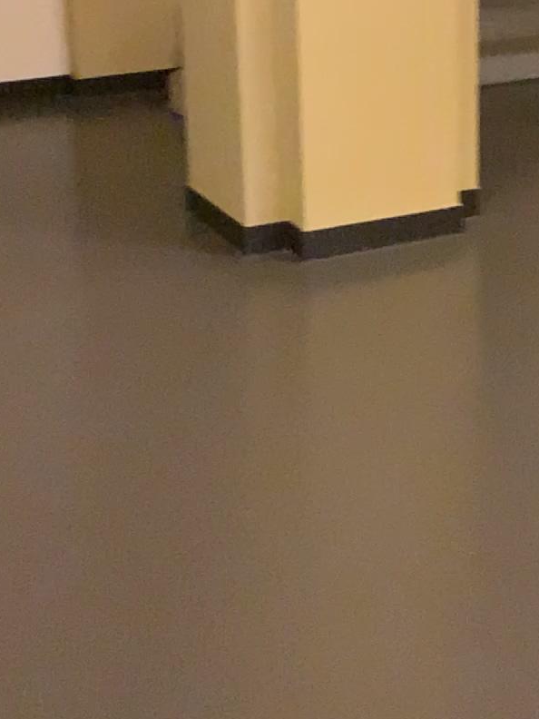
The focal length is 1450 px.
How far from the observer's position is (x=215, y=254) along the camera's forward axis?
4372 mm

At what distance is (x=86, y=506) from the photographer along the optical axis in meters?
2.99

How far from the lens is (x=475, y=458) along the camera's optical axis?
10.2 ft

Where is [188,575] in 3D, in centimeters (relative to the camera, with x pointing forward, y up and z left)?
(274, -38, 14)

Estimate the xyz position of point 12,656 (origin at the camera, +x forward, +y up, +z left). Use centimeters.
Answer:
(253, -48, 42)

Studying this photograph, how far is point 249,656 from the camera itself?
98.5 inches

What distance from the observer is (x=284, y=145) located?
419cm

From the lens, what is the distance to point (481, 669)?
2.44 m

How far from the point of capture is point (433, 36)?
4.23m

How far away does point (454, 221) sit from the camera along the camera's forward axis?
4.54 metres

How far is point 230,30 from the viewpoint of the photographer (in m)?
4.27

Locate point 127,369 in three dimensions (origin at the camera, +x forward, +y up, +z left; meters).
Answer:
(3.61, -0.02, 0.34)
